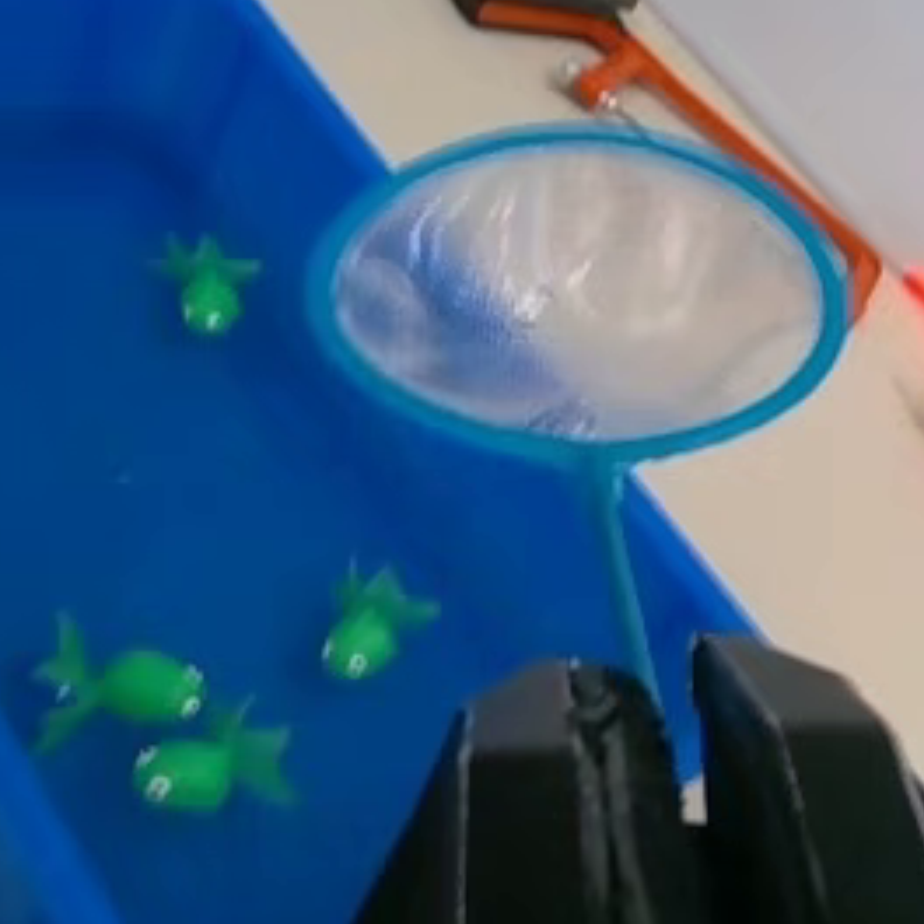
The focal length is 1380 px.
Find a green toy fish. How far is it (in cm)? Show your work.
Position in the image: (190, 775)
Endpoints: (136, 764), (282, 751)
Apparent size = √((282 − 136)² + (764 − 751)²) = 147 px
True size ≈ 3.4 cm
Depth = focal length × true size ÷ apparent size = 1380 × 3.4 ÷ 147 = 31.9 cm
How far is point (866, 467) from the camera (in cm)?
58.5
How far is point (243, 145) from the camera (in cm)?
39.4
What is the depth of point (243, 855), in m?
0.293
